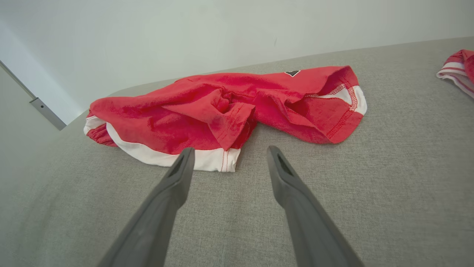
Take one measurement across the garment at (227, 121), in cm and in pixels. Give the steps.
Real size ≈ 38.6 cm
Edge pixels: (84, 131), (364, 113)
Apparent size = sqrt((364 - 84)^2 + (131 - 113)^2) = 281 px
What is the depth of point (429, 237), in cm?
12.0
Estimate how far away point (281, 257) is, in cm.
14.0
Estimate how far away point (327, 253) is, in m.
0.055
